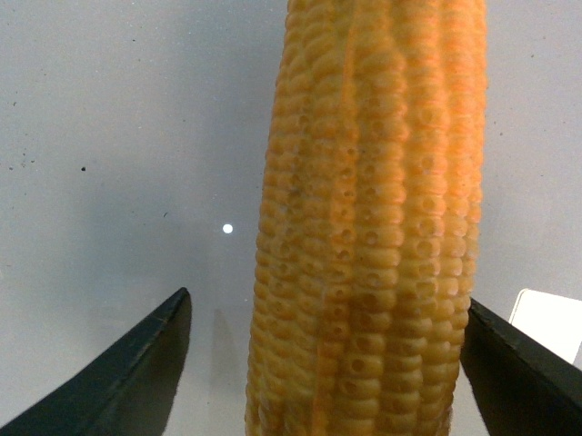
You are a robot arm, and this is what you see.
Quick one: depth of the spot at (127, 200)? Tell me briefly. -> Somewhere near 4.3 inches.
So how far away from us is the spot at (182, 144) in this picture? Tell me briefly. -> Roughly 4.3 inches.
Which object lies further away from the lens, the spot at (305, 93) or the spot at (200, 41)? Tell me briefly. -> It's the spot at (200, 41).
Next, the distance between the spot at (533, 393) and the spot at (254, 361). Tell me briefly. -> That's roughly 2.2 inches.
Out of the spot at (147, 44) and the spot at (533, 393), which one is the farther away? Tell me briefly. -> The spot at (147, 44) is the more distant one.
Depth of the spot at (254, 361) from the viewer? Tell me briefly. -> Roughly 3.1 inches from the viewpoint.
